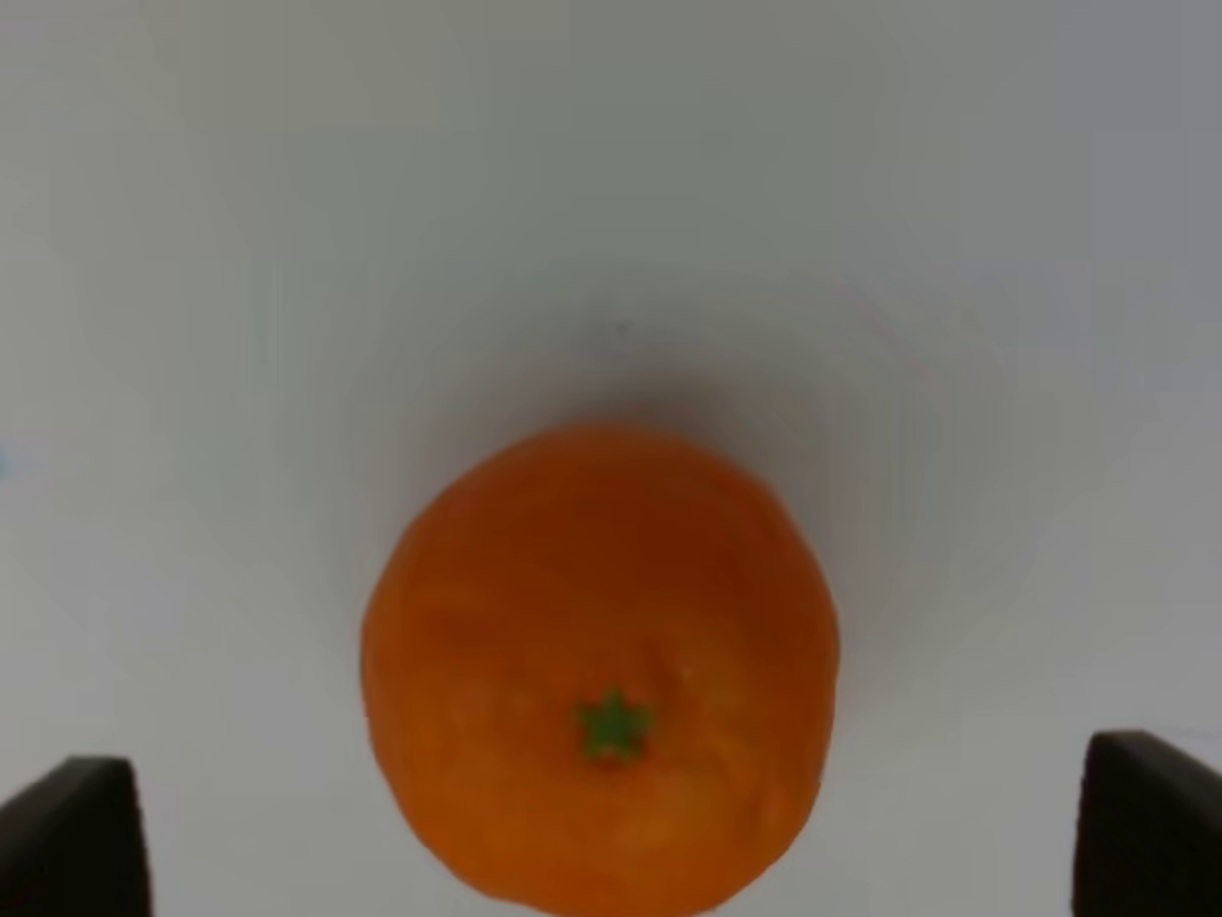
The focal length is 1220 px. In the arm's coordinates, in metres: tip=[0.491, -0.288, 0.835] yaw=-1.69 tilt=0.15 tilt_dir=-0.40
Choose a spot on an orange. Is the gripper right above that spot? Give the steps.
Orange: pixel (599, 630)
Spot straight below the gripper: (585, 644)
Offset right in the image ~ 0.002 m
Offset up in the image ~ 0.001 m
Image right, in the arm's axes = (cos(yaw), sin(yaw)) = (cos(-1.69), sin(-1.69)) = (-0.119, -0.993)
Image up, in the arm's axes = (-sin(yaw), cos(yaw)) = (0.993, -0.119)
Move = offset right * image right + offset up * image up = 0.002 * (-0.119, -0.993) + 0.001 * (0.993, -0.119) = (0.001, -0.002) m
Goal = tip + move = (0.491, -0.288) + (0.001, -0.002) = (0.492, -0.290) m
Distance to move = sqrt(0.001**2 + (-0.002)**2) = 0.002 m
Lined up (within 0.02 m)? 0.002 < 0.02, so yes
